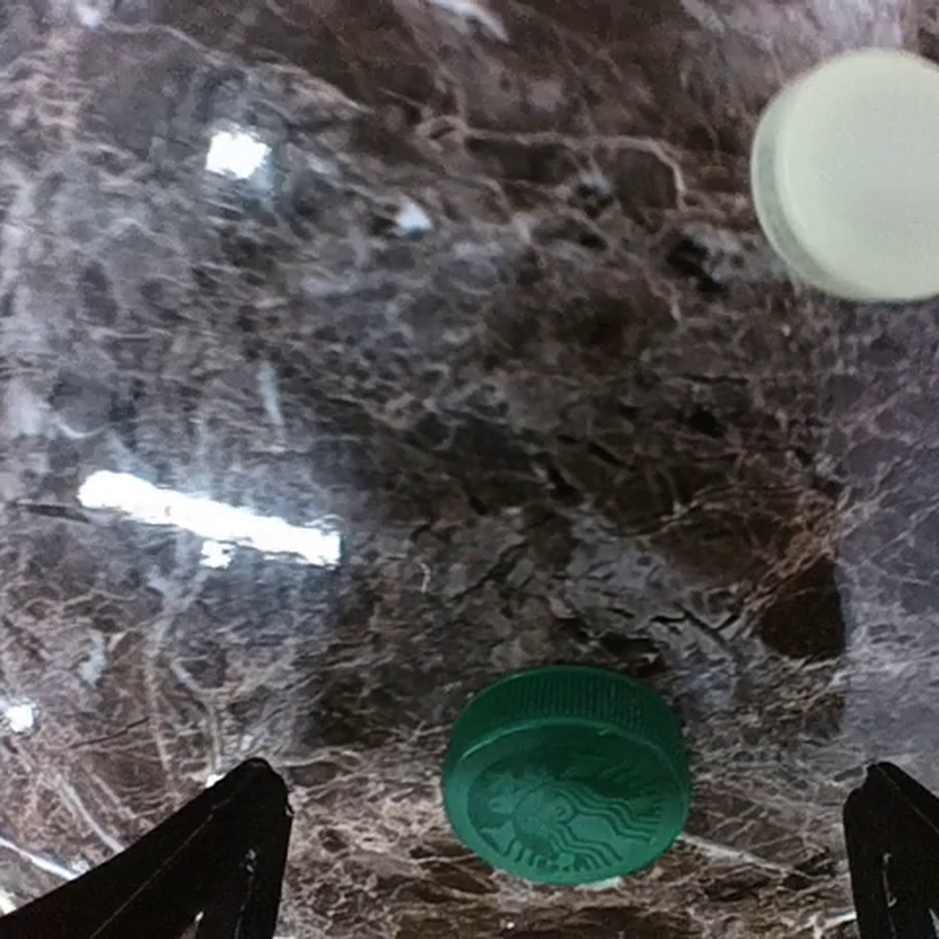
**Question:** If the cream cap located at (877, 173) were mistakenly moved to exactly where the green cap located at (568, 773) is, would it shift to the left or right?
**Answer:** left

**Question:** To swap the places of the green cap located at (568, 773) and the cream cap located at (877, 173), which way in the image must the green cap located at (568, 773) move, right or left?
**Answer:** right

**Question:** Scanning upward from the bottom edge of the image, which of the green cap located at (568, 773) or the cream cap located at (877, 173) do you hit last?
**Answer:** the cream cap

